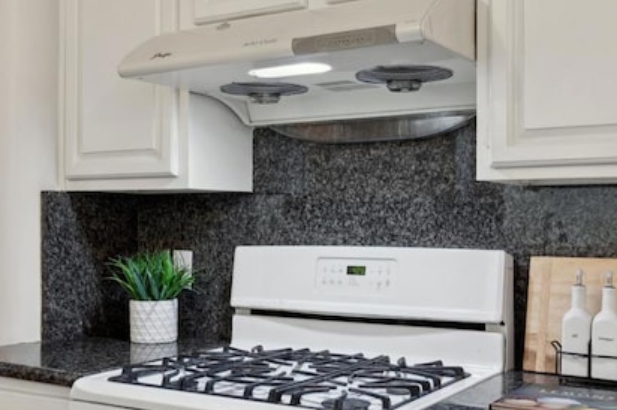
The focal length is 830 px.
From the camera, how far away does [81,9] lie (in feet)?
7.57

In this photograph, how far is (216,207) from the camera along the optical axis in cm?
250

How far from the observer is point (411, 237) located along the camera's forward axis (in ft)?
7.02

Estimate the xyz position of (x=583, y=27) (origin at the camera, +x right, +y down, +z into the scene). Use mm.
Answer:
(530, -342, 1586)

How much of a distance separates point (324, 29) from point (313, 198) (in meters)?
0.72

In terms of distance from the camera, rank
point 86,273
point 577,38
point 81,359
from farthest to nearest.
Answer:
point 86,273
point 81,359
point 577,38

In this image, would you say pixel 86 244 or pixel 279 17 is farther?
pixel 86 244

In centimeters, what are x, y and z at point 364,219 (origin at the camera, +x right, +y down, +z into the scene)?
(15, 4, 222)

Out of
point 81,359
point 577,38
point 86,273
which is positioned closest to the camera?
point 577,38

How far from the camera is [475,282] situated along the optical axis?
75.2 inches

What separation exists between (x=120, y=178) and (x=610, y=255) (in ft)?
4.19

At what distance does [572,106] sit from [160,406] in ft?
3.28

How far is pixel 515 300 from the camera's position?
1.98 meters

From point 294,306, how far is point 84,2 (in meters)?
1.02

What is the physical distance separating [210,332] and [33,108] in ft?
2.70

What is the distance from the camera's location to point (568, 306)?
1.87m

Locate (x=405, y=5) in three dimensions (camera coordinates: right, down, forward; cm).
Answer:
(19, -40, 164)

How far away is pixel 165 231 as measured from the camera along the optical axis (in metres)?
2.61

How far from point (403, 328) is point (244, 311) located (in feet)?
1.61

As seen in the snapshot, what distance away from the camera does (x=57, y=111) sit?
2.37 meters

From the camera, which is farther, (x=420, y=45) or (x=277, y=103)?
(x=277, y=103)

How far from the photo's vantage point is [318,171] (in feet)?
7.57

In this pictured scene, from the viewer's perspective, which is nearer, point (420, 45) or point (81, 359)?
point (420, 45)
